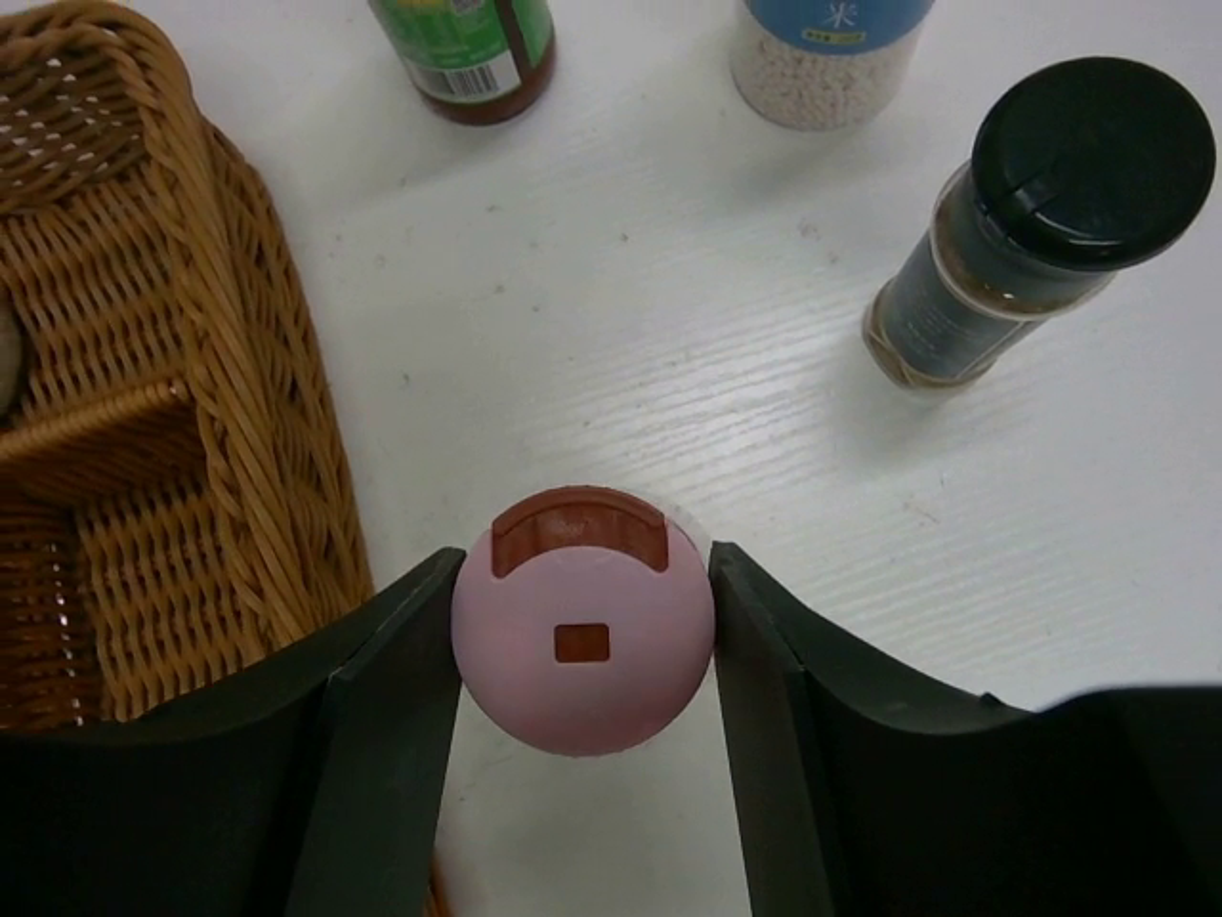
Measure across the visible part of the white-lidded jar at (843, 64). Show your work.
True size ≈ 5.5 cm
Edges: (732, 64), (907, 64)
Size in pixels = 907 - 732 = 175 px
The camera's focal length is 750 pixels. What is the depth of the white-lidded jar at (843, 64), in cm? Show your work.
Distance from the camera = focal length × true size / size in pixels = 750 × 5.5 / 175 = 23.6 cm
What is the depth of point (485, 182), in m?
0.262
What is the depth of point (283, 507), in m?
0.192
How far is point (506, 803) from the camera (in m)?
0.232
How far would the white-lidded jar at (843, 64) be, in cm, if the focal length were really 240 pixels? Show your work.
Distance from the camera = focal length × true size / size in pixels = 240 × 5.5 / 175 = 7.5 cm
